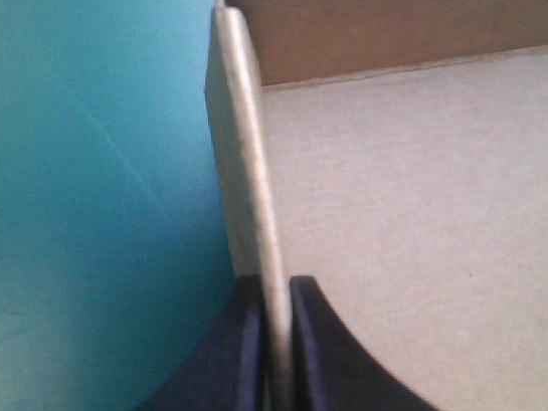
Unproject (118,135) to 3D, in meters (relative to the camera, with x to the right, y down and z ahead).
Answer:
(-0.073, -0.033, 0.233)

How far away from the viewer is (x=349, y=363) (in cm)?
8.0

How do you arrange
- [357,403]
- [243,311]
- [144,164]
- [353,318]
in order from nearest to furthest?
[357,403] → [243,311] → [353,318] → [144,164]

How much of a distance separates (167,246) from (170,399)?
166 mm

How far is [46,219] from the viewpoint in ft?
0.752

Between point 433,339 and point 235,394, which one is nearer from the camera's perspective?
point 235,394

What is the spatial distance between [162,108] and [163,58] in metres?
0.024

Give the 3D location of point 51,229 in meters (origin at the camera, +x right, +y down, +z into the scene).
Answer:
(-0.101, 0.011, 0.229)

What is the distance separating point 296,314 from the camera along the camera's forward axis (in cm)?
9.8

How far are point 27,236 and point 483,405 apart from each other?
0.198m

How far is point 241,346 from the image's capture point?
0.086 meters

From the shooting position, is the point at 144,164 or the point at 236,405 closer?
the point at 236,405

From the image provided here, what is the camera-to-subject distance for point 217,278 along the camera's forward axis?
23.5 cm

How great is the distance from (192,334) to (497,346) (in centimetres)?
12.9

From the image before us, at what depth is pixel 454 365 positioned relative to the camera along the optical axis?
0.175 meters

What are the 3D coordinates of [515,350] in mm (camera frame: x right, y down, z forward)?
(84, 50, 178)

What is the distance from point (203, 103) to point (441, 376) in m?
0.155

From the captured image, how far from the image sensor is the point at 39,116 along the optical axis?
230mm

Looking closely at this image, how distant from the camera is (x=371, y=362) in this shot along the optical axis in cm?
8.1

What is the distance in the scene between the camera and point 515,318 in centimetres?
17.8

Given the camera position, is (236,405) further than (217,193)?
No

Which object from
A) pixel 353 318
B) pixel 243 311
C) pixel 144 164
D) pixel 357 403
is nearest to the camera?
pixel 357 403

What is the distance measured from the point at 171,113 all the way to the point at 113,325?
0.102 meters
